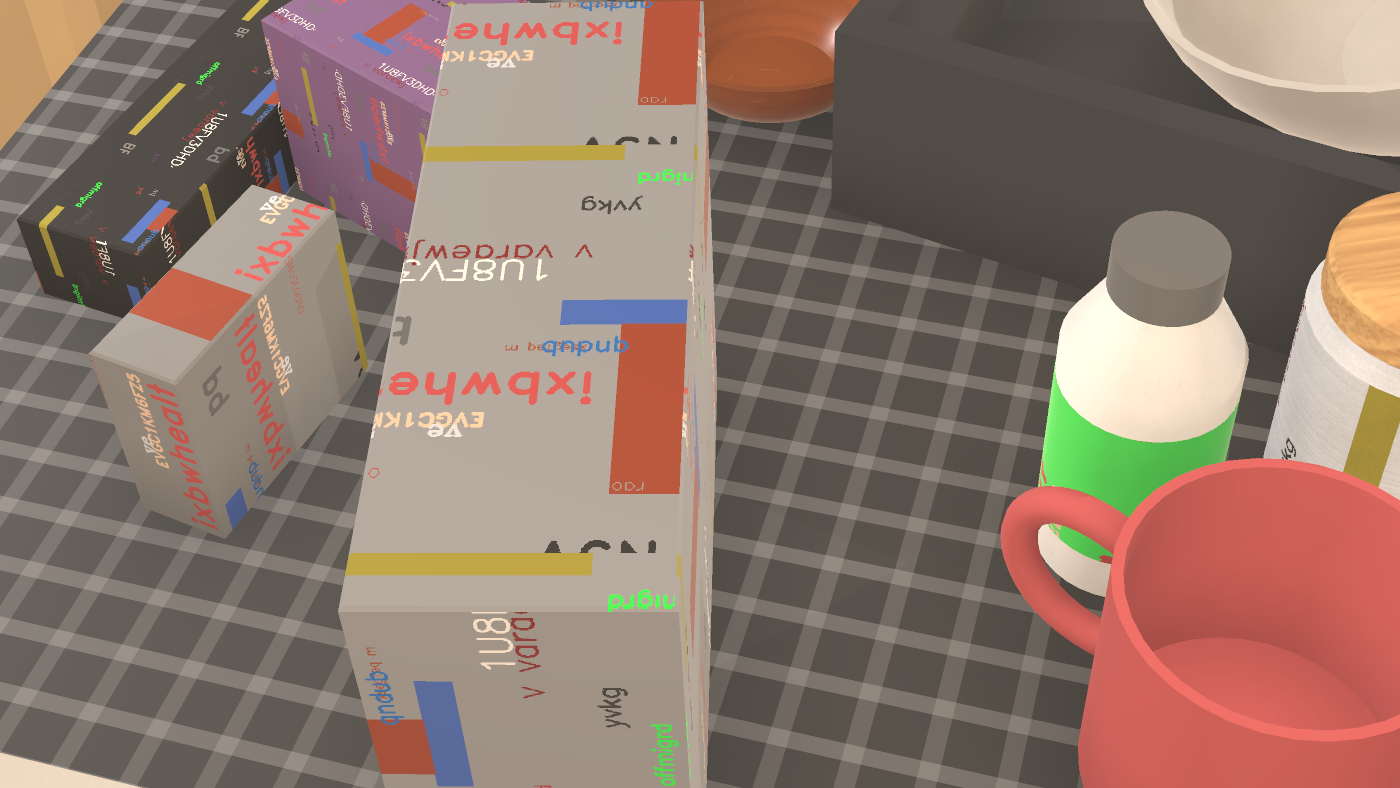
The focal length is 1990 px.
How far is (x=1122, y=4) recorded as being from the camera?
765 millimetres

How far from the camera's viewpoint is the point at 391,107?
0.632 meters

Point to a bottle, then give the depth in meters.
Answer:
[1141,379], 0.514 meters

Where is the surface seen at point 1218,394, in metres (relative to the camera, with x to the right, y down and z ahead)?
(0.135, 0.000, 0.517)

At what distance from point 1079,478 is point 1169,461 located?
0.089 ft

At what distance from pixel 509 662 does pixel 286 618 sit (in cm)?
19.2

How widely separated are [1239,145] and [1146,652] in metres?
0.193

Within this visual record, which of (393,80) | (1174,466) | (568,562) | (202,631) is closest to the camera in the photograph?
(568,562)

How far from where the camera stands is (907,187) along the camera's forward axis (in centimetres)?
66.9

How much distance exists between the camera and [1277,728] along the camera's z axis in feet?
1.479

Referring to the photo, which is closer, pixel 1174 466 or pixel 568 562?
pixel 568 562

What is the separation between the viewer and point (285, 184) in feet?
2.314

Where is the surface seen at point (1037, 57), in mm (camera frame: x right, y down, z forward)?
(126, -126, 744)

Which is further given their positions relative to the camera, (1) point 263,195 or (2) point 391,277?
(2) point 391,277

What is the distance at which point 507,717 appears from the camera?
0.417 m

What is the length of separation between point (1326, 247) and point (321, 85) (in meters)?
0.323

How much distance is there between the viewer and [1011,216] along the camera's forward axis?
655 mm

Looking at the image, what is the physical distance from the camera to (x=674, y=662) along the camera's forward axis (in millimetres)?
402
